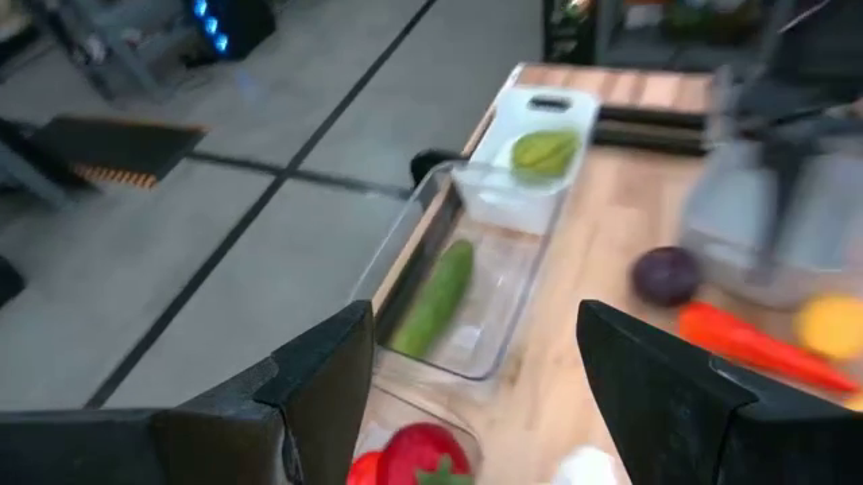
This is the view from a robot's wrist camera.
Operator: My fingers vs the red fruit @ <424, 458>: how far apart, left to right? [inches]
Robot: Left by 0.7in.
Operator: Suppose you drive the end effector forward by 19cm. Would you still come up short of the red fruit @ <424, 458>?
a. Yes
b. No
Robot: b.
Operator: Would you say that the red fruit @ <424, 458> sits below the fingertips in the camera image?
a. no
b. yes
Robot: b.
